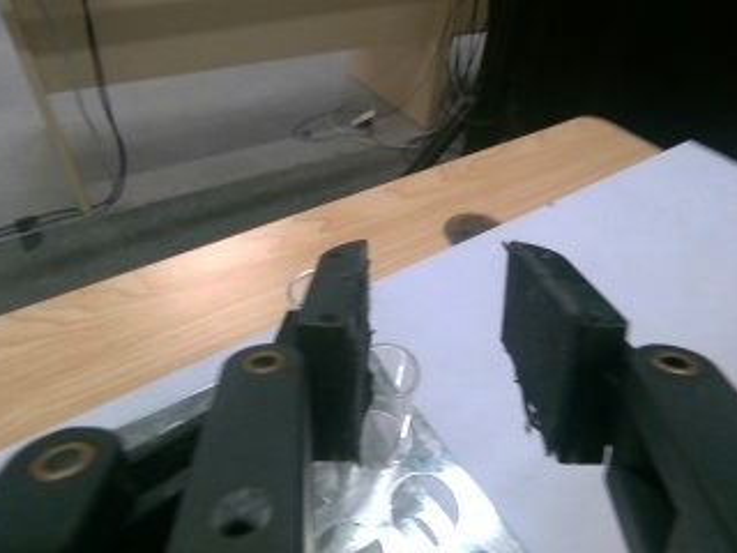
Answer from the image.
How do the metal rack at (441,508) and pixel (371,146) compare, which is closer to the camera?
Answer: the metal rack at (441,508)
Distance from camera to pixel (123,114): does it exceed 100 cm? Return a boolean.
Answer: true
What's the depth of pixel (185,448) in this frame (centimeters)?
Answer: 6.9 cm
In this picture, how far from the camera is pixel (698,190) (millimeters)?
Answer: 383 mm
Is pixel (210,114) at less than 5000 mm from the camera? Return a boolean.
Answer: true
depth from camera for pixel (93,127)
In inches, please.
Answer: 52.4 in
